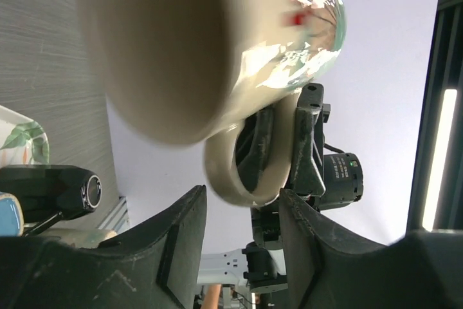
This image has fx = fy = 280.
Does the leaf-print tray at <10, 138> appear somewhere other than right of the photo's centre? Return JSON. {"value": "yes"}
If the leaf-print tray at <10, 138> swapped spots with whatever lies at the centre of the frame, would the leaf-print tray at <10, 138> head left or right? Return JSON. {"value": "right"}
